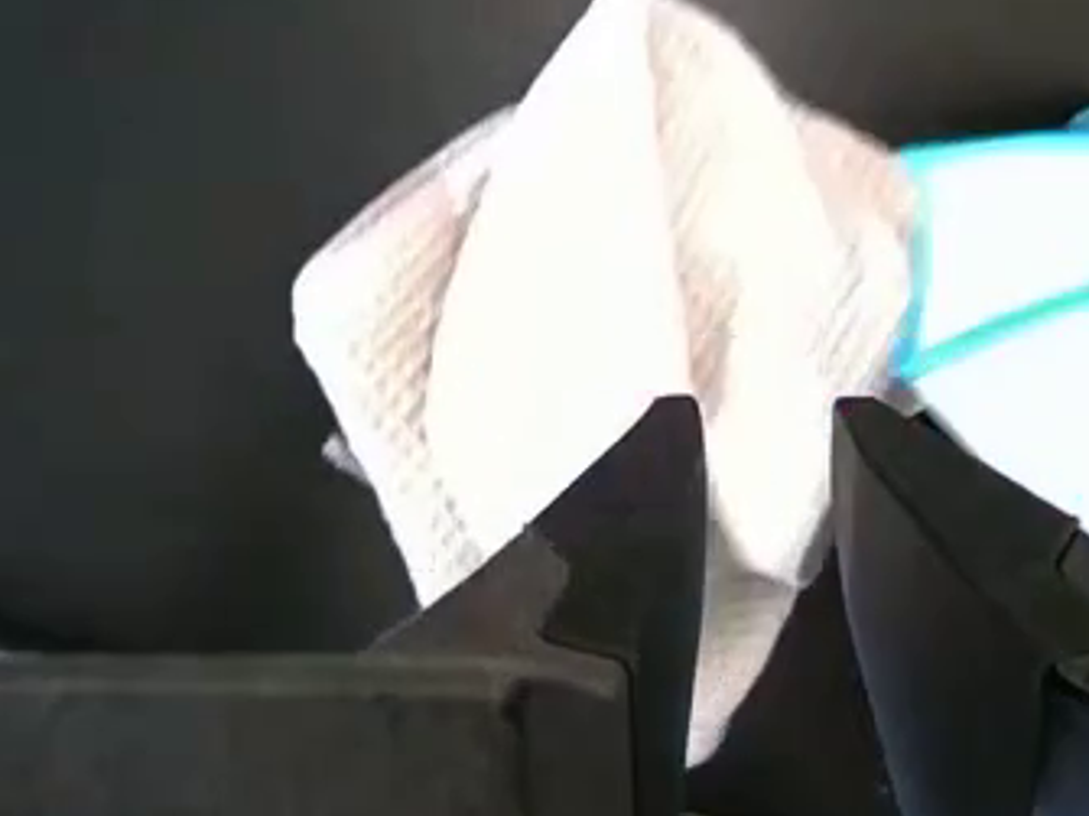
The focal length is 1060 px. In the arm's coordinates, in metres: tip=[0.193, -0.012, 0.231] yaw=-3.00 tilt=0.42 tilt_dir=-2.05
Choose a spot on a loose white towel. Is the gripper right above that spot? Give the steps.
Loose white towel: at (606, 281)
Spot straight below the gripper: (540, 319)
Gap right in the picture ≈ 0.019 m
Gap up in the picture ≈ 0.011 m
Picture right, in the arm's axes = (cos(yaw), sin(yaw)) = (cos(-3.00), sin(-3.00)) = (-0.990, -0.141)
Picture up, in the arm's axes = (-sin(yaw), cos(yaw)) = (0.141, -0.990)
Move = gap right × picture right + gap up × picture up = 0.019 × (-0.990, -0.141) + 0.011 × (0.141, -0.990) = (-0.017, -0.014) m
Goal = tip + move = (0.193, -0.012) + (-0.017, -0.014) = (0.176, -0.026) m
Distance to move = √((-0.017)² + (-0.014)²) = 0.022 m
Lined up (within 0.02 m)? 0.022 ≥ 0.02, so no
